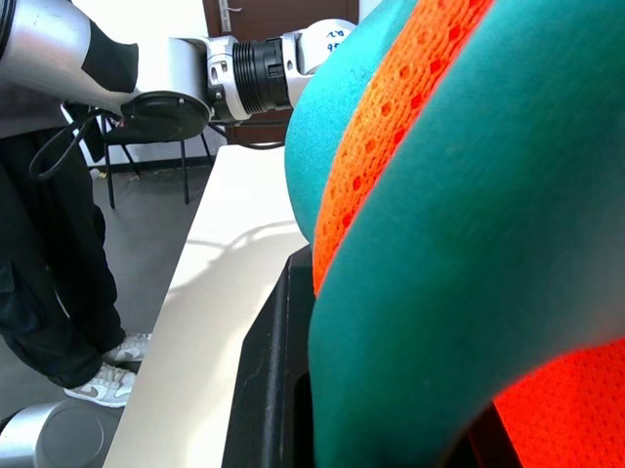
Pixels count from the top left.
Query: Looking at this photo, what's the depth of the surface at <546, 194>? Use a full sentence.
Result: The distance between the camera and the surface at <546, 194> comes out to 5.0 cm.
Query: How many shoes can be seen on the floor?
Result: Two shoes can be seen.
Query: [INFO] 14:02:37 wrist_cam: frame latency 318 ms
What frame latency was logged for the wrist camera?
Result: 318 ms
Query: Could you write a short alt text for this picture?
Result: Teal and orange fabric fills the view close to the camera, with a robot arm, a white table and a person standing behind.
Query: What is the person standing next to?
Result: The person is standing next to the white table.
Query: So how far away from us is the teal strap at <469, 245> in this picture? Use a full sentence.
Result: The camera depth at the teal strap at <469, 245> is 5.2 cm.
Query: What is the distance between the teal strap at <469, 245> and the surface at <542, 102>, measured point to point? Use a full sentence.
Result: The straight-line distance between the teal strap at <469, 245> and the surface at <542, 102> is 2.0 cm.
